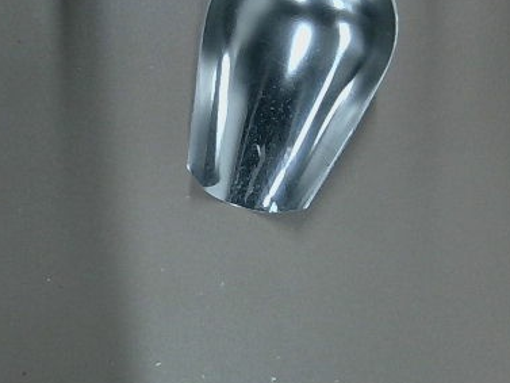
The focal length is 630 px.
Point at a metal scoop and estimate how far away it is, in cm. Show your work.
Location: (298, 41)
Opposite edges: (209, 12), (391, 54)
Span in the image = √((391 - 209)² + (54 - 12)²) = 187 px
Real span ≈ 9.8 cm
Distance = focal length × real span / span in the image = 630 × 9.8 / 187 = 33.0 cm
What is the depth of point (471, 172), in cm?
35.8
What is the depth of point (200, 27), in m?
0.357
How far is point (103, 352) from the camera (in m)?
0.369
